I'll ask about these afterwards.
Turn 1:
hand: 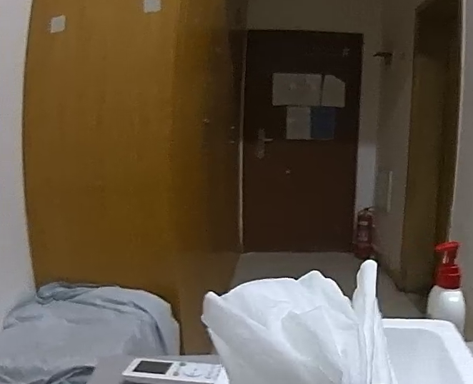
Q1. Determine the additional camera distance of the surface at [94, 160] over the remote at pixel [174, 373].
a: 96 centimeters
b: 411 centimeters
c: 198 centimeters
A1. a

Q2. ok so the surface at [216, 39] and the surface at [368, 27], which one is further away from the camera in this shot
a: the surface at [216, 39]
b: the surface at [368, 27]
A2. b

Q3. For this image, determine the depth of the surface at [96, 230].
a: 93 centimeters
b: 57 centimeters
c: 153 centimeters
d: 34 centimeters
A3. c

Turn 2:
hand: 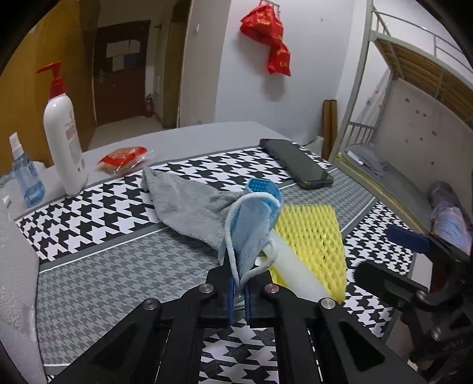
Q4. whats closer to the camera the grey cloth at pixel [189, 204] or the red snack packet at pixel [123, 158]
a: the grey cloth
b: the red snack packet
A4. a

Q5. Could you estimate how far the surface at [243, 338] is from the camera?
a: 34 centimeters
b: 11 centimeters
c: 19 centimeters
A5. b

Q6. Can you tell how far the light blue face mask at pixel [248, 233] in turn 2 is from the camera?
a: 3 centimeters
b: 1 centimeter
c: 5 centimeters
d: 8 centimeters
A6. d

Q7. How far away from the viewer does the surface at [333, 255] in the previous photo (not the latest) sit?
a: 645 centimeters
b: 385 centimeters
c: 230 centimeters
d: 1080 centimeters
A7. b

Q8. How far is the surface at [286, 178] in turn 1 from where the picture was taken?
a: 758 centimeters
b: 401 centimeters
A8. b

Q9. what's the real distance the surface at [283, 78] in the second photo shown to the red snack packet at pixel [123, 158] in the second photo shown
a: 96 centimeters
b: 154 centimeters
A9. b

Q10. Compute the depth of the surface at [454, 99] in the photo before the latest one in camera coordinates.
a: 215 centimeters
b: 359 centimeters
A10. a

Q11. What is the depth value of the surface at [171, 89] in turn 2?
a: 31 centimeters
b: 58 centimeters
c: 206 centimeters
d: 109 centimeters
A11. c

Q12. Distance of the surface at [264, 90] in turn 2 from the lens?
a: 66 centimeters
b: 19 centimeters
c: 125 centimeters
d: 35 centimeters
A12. c

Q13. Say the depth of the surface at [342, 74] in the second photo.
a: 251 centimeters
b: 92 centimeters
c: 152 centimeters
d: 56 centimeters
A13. c

